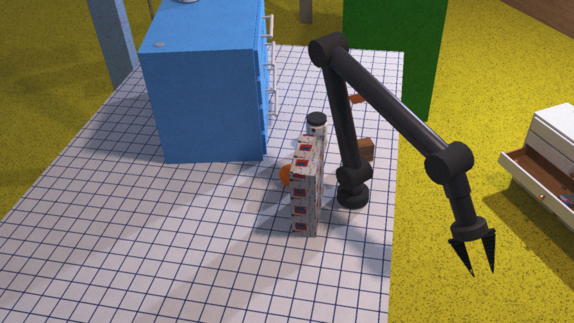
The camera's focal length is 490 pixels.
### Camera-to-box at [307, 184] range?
1.18 meters

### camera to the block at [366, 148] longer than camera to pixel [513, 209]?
no

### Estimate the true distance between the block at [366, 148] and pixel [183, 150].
0.56 meters

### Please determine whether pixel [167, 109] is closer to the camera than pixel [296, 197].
no

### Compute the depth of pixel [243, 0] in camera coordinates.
1.55 meters

